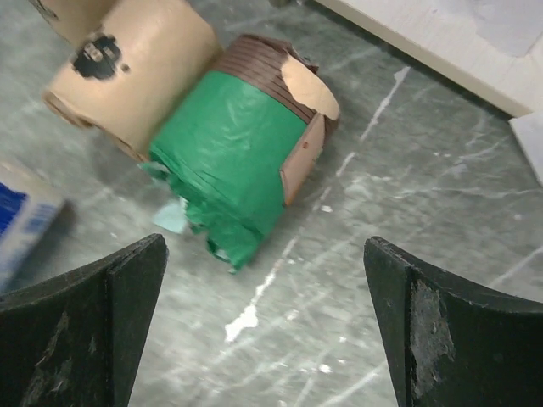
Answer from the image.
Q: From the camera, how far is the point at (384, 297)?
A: 12.3 cm
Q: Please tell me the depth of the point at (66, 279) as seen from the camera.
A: 8.9 cm
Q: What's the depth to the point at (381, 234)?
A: 31.1 cm
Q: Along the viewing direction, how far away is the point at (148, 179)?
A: 33.5 cm
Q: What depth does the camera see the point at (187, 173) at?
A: 22.8 cm
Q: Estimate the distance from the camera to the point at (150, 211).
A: 32.8 cm
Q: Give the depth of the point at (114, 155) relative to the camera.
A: 34.3 cm
